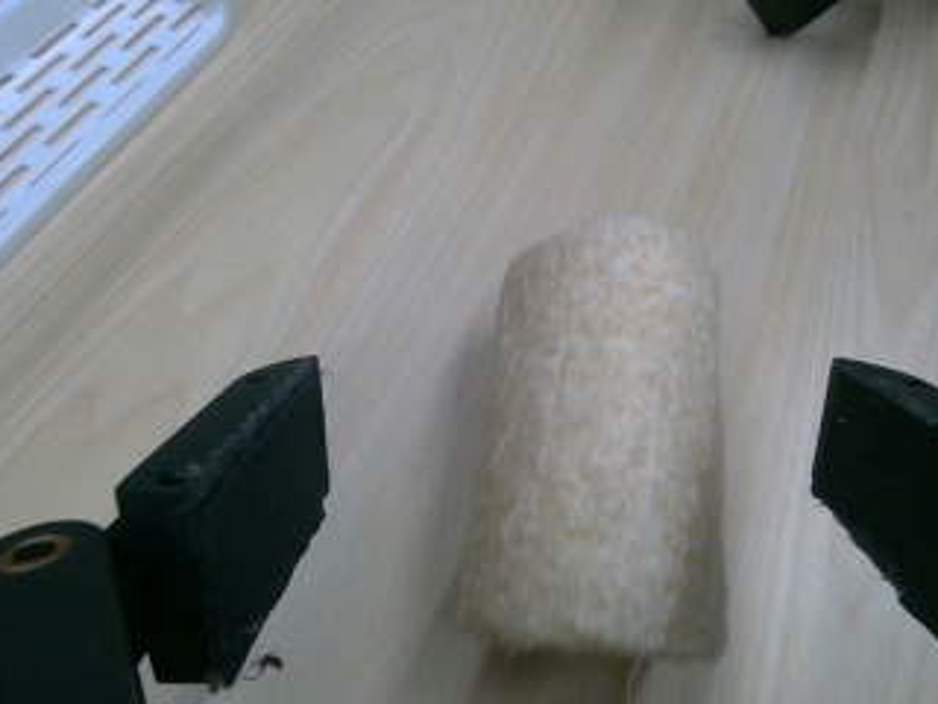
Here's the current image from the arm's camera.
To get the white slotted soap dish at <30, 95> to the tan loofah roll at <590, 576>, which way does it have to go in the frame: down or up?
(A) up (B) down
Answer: (B) down
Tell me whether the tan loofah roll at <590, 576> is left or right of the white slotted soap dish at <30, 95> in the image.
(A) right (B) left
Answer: (A) right
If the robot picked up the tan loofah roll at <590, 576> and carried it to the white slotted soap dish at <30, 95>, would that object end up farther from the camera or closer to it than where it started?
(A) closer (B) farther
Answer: (B) farther
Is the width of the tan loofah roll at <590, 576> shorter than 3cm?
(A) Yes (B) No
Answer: (B) No
